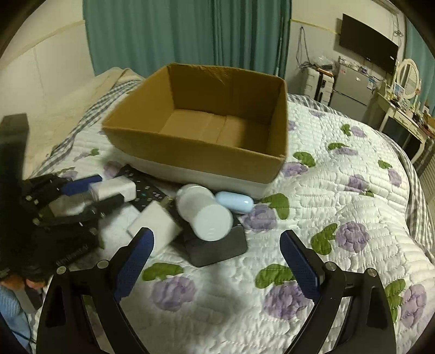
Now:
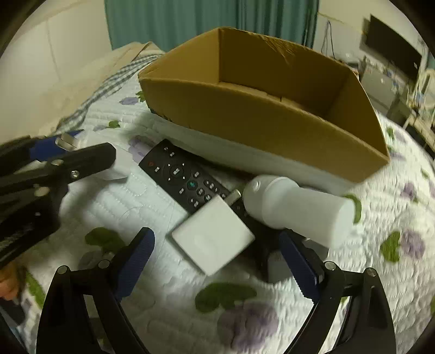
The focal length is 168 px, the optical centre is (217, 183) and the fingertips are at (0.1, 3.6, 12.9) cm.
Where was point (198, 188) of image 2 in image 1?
[147, 197]
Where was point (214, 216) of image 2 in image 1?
[148, 216]
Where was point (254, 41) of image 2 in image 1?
[195, 72]
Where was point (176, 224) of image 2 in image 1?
[131, 222]
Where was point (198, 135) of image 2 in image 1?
[144, 162]
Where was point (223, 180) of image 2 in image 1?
[167, 190]
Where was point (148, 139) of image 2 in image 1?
[117, 163]
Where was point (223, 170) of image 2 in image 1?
[167, 182]
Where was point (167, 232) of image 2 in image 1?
[126, 228]
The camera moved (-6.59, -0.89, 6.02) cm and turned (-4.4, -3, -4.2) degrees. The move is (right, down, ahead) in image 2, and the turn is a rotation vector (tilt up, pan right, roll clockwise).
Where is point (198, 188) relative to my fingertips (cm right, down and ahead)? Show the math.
Match in image 1: (147, 197)
Lens distortion: too large to triangulate
Depth by eye ≈ 16.1 cm
Right of the camera = (x - centre x) × depth / focal length = (198 - 217) × 16.1 / 168 = -1.8 cm
Down from the camera = (y - centre y) × depth / focal length = (188 - 183) × 16.1 / 168 = 0.5 cm
From the fingertips = (right, down, depth) - fingertips = (-1.8, 0.5, 16.1) - (0.1, 3.6, 12.9) = (-1.9, -3.1, 3.2) cm
Is that point where the fingertips would close? no
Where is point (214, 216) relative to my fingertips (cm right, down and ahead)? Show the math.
Match in image 1: (148, 216)
Lens distortion: too large to triangulate
Depth by eye ≈ 12.8 cm
Right of the camera = (x - centre x) × depth / focal length = (214 - 217) × 12.8 / 168 = -0.2 cm
Down from the camera = (y - centre y) × depth / focal length = (216 - 183) × 12.8 / 168 = 2.5 cm
From the fingertips = (right, down, depth) - fingertips = (-0.2, 2.5, 12.8) - (0.1, 3.6, 12.9) = (-0.3, -1.1, -0.1) cm
Is that point where the fingertips would close? maybe
